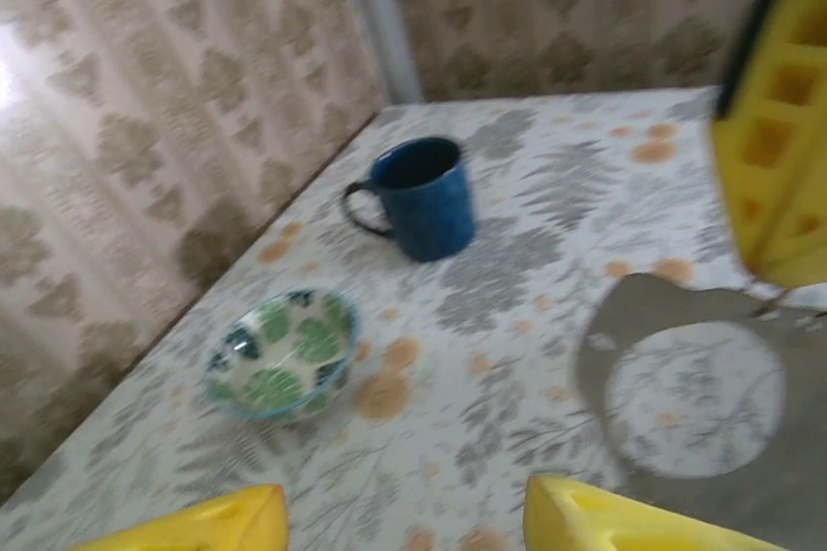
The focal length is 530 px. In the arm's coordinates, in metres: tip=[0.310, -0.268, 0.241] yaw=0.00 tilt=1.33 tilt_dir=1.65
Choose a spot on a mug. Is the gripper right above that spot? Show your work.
Mug: at (418, 195)
Spot straight below the gripper: below the image
Offset right in the image ~ -0.024 m
Offset up in the image ~ 0.353 m
Image right, in the arm's axes = (cos(yaw), sin(yaw)) = (cos(0.00), sin(0.00)) = (1.000, 0.000)
Image up, in the arm's axes = (-sin(yaw), cos(yaw)) = (0.000, 1.000)
Move = offset right * image right + offset up * image up = -0.024 * (1.000, 0.000) + 0.353 * (0.000, 1.000) = (-0.024, 0.353) m
Goal = tip + move = (0.310, -0.268) + (-0.024, 0.353) = (0.286, 0.085) m
Length of the move = sqrt((-0.024)**2 + 0.353**2) = 0.354 m
Lined up (within 0.02 m)? 0.354 >= 0.02, so no
